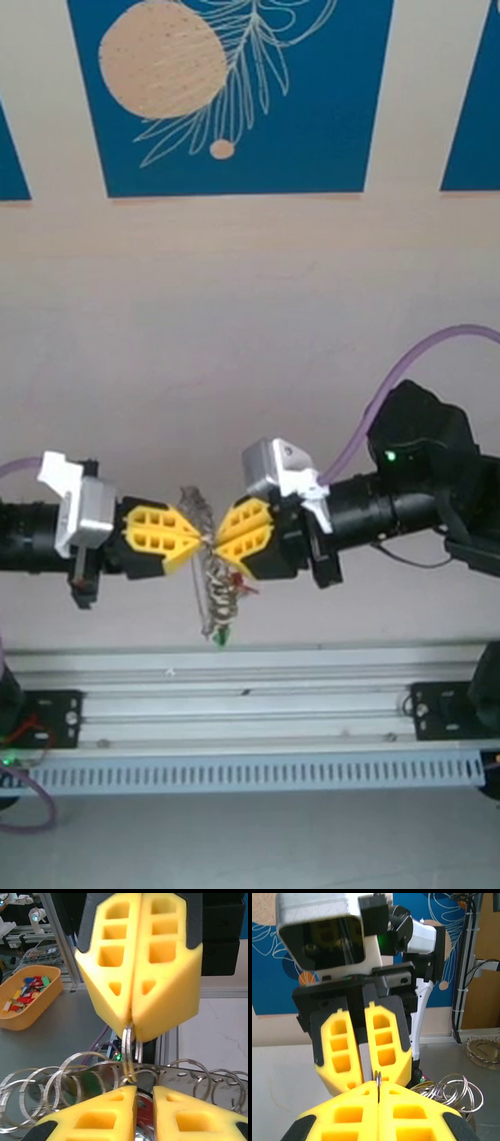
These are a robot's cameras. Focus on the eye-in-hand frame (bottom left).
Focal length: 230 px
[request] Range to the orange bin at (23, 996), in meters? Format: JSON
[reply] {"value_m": 0.763}
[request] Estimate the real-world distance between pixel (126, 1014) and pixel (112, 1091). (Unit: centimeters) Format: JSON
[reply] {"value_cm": 2.9}
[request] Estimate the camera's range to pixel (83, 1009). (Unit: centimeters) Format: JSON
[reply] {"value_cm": 70.2}
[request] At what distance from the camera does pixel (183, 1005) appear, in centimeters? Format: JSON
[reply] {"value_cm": 8.9}
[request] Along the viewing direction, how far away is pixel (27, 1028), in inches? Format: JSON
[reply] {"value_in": 26.7}
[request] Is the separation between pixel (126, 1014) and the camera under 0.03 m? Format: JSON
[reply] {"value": false}
